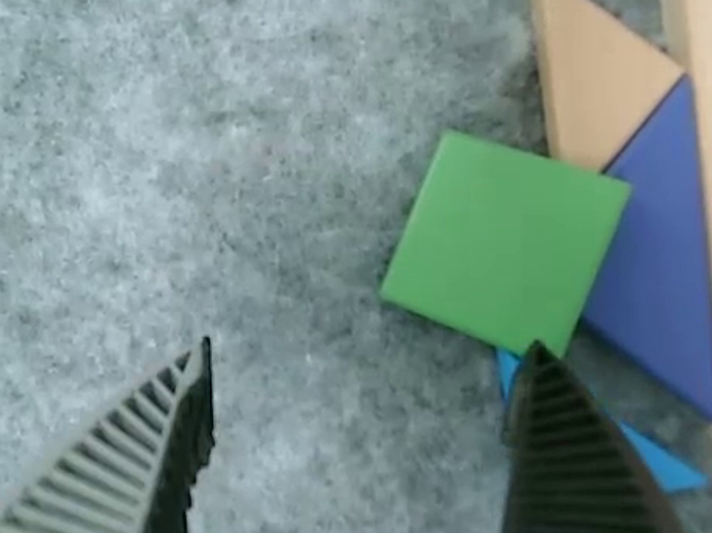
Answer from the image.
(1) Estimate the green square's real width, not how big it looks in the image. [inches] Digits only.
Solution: 1.4
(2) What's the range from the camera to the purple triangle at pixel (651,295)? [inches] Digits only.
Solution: 5.3
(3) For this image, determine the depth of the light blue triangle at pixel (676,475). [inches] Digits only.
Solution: 5.3
